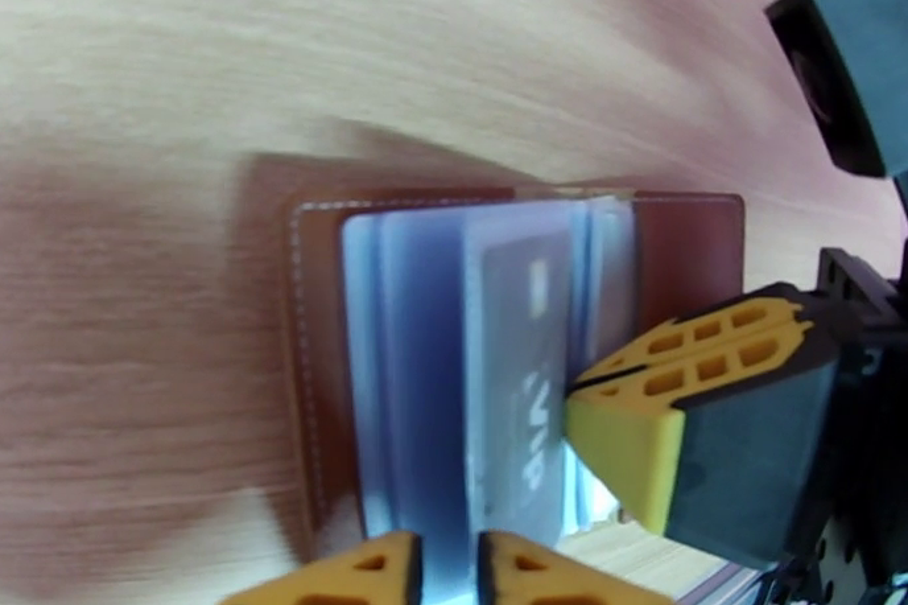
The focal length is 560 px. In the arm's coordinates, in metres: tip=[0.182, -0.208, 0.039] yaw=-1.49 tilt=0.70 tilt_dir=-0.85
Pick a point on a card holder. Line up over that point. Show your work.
Card holder: pixel (686, 237)
Spot straight below the gripper: (382, 493)
Error right in the picture ≈ 0.109 m
Error up in the picture ≈ 0.054 m
Picture right, in the arm's axes = (cos(yaw), sin(yaw)) = (cos(-1.49), sin(-1.49)) = (0.081, -0.997)
Picture up, in the arm's axes = (-sin(yaw), cos(yaw)) = (0.997, 0.081)
Move = error right × picture right + error up × picture up = 0.109 × (0.081, -0.997) + 0.054 × (0.997, 0.081) = (0.063, -0.104) m
Target = tip + move = (0.182, -0.208) + (0.063, -0.104) = (0.245, -0.312) m
Length of the move = √(0.063² + (-0.104)²) = 0.122 m
Lined up already (within 0.02 m)? 0.122 ≥ 0.02, so no
